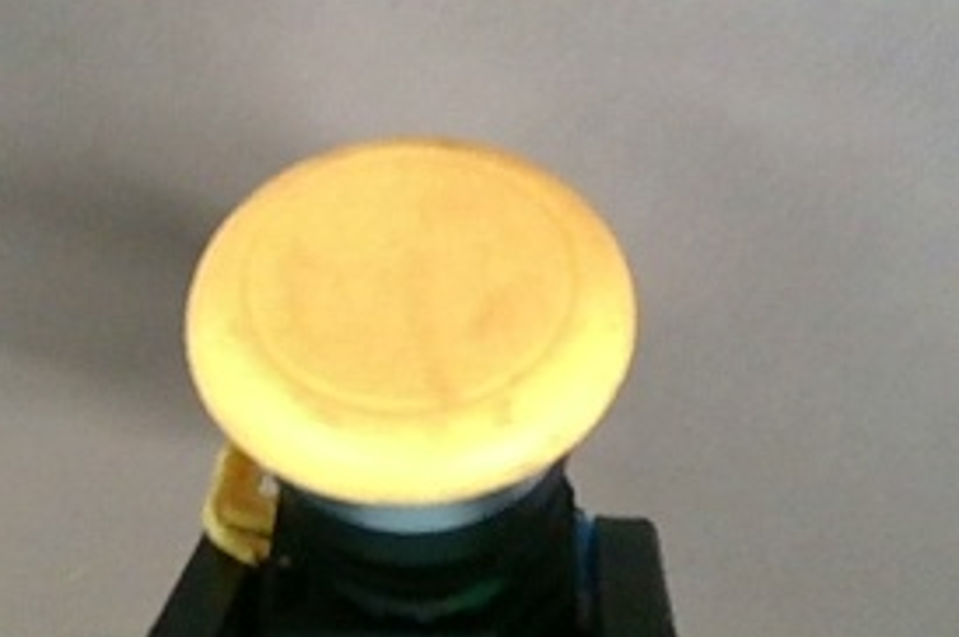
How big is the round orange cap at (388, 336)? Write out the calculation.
Physical span ≈ 3.7 cm
Edge pixels: (187, 336), (635, 336)
Span in pixels = 635 − 187 = 448 px
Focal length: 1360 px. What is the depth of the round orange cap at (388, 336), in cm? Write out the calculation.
Distance from the camera = focal length × physical span ÷ span in pixels = 1360 × 3.7 ÷ 448 = 11.2 cm
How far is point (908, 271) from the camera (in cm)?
23.5
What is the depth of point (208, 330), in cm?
11.1
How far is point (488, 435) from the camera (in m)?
0.105
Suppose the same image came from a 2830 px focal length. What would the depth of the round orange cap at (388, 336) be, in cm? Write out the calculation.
Distance from the camera = focal length × physical span ÷ span in pixels = 2830 × 3.7 ÷ 448 = 23.4 cm
